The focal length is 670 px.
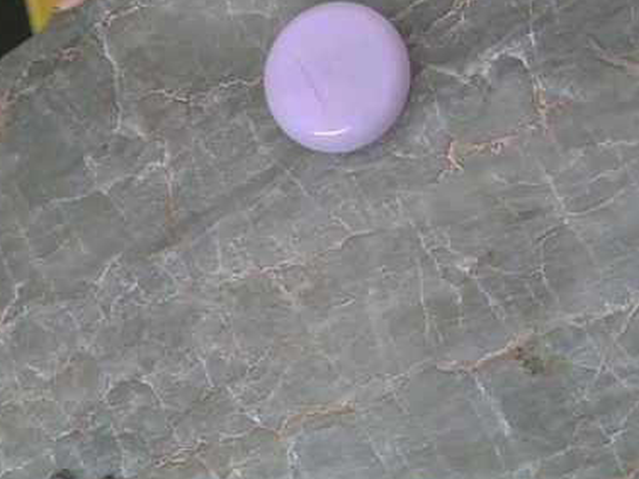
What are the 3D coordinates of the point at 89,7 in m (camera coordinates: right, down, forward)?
(-0.092, -0.093, 0.268)

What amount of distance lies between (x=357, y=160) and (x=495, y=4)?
68mm

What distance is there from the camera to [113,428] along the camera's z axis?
0.867 feet

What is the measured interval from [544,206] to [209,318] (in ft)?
0.416

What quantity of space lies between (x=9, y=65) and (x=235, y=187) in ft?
0.383

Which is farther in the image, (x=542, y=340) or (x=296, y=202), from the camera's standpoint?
(x=296, y=202)

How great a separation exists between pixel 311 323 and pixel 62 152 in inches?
4.97

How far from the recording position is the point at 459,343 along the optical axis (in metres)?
0.226

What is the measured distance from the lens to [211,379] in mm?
252

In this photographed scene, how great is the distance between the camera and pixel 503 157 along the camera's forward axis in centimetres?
22.2

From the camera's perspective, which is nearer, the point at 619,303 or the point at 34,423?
the point at 619,303

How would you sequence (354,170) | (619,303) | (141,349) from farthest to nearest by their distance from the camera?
(141,349)
(354,170)
(619,303)

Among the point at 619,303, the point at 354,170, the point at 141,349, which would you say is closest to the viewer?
the point at 619,303

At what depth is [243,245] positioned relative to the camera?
249 millimetres

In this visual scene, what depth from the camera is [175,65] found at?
10.12 inches

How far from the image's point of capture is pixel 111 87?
0.265 meters

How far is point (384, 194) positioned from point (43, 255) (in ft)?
0.477

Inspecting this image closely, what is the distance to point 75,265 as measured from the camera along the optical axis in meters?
0.270

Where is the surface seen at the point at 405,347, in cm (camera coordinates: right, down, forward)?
(3.0, 3.8, 23.1)

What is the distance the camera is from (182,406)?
0.255 meters

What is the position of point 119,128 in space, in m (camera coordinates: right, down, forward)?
(-0.079, -0.044, 0.264)

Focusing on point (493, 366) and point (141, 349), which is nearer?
point (493, 366)

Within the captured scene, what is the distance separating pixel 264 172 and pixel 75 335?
0.105 meters
